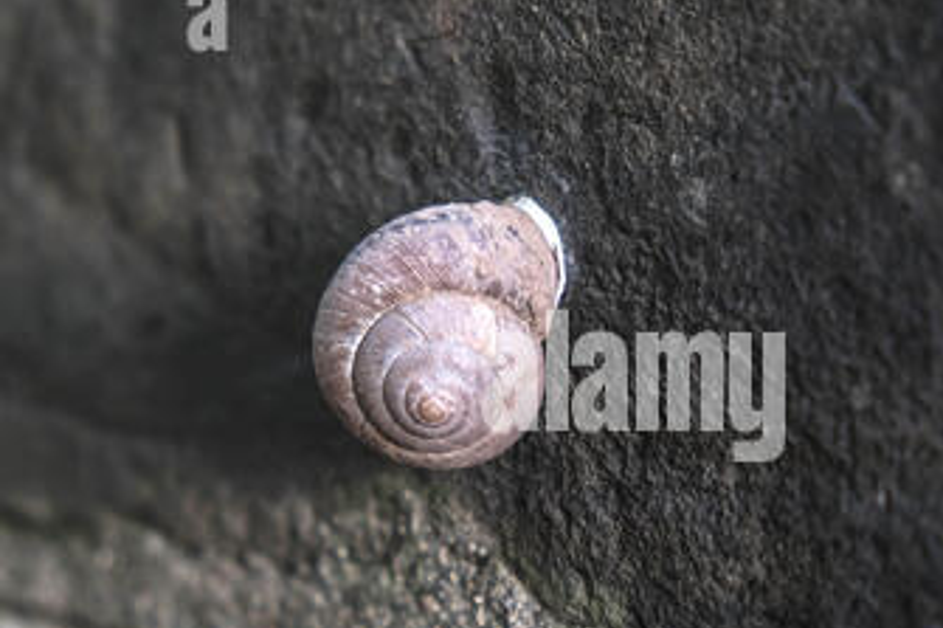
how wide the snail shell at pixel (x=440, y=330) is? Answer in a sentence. The width of the snail shell at pixel (x=440, y=330) is 2.1 centimetres.
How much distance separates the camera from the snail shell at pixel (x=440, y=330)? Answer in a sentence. Measured from the camera, the snail shell at pixel (x=440, y=330) is 14.5 centimetres away.
